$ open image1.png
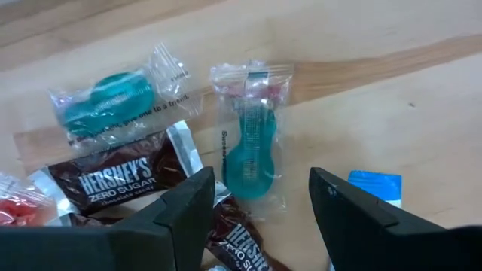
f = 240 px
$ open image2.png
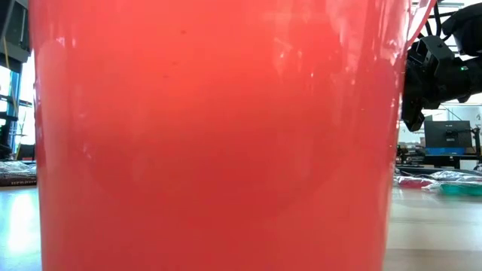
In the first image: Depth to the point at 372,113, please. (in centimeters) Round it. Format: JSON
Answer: {"answer_cm": 12}
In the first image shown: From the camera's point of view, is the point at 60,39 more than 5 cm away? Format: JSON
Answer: {"answer": true}
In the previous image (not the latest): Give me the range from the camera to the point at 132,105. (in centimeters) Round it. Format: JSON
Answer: {"answer_cm": 12}
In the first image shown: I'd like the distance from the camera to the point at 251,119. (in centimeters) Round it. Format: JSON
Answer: {"answer_cm": 12}
